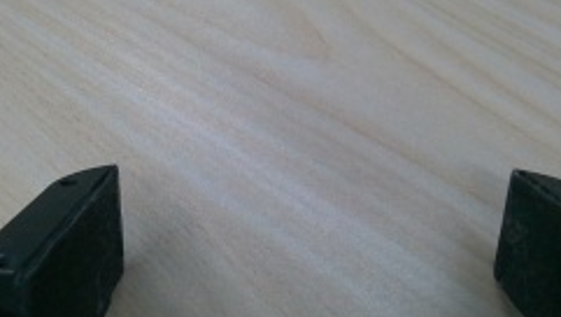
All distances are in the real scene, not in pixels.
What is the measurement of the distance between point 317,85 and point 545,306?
7.1 cm

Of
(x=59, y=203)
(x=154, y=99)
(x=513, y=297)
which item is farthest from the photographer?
(x=154, y=99)

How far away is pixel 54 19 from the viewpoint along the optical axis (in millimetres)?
137

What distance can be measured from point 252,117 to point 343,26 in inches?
1.49

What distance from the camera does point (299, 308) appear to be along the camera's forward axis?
10.1cm

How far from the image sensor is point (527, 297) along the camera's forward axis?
0.086 metres

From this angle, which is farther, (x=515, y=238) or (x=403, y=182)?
(x=403, y=182)

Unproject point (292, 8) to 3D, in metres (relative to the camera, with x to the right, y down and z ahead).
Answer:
(0.003, -0.042, 0.140)

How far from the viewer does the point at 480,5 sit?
0.143 metres

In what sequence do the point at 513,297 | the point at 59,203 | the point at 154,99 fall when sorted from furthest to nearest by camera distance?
the point at 154,99, the point at 513,297, the point at 59,203

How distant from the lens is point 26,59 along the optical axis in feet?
0.426

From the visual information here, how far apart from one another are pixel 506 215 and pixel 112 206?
67 millimetres

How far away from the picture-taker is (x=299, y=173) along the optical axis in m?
0.116

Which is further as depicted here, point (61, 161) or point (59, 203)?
point (61, 161)

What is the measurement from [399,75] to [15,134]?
96mm

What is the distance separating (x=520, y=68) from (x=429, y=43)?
0.94 inches

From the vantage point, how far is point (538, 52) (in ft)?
0.445

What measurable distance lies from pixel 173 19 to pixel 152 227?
0.197 ft

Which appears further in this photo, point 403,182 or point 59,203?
point 403,182

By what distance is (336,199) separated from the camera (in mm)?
113

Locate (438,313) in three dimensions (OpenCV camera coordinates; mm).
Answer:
(31, 31, 102)

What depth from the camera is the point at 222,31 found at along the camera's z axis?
0.136m

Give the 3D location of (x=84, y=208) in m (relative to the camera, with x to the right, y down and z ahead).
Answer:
(-0.029, 0.007, 0.073)
